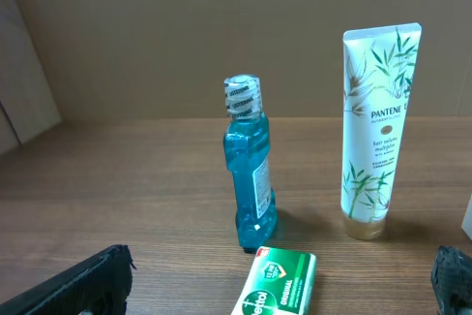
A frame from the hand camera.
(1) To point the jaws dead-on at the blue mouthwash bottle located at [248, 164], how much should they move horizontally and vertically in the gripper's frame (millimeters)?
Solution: Left: 31 millimeters, then down: 61 millimeters
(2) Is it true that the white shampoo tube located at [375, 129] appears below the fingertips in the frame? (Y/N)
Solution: N
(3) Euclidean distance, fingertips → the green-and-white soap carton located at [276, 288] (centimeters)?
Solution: About 18 centimeters
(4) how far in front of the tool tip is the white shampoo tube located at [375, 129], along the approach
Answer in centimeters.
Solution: About 19 centimeters
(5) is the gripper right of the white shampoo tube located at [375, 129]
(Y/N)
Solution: N
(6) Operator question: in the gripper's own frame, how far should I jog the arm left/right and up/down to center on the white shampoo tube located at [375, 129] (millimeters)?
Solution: Right: 82 millimeters, then down: 34 millimeters
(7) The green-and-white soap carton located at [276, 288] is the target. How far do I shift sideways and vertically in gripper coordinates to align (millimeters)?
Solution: Left: 6 millimeters, then down: 145 millimeters
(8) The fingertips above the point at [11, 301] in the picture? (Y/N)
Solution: Y
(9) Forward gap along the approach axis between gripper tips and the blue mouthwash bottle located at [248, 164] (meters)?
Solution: About 0.17 meters
